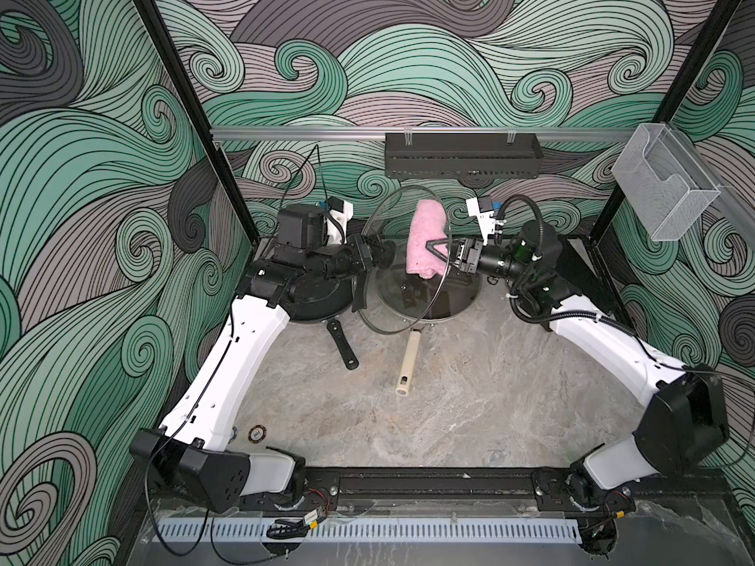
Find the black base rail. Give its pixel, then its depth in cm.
(545, 488), 73.8 cm
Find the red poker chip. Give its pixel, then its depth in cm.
(257, 433), 82.6 cm
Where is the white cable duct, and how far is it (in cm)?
(392, 530), 71.1 cm
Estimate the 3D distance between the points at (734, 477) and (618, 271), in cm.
58.2
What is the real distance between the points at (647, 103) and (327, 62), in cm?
80.6
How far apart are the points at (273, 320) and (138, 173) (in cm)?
54.9
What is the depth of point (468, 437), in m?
0.825
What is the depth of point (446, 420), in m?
0.851
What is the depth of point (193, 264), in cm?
94.4
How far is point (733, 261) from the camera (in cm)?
75.1
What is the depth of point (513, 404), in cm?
88.0
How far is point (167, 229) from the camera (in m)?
0.837
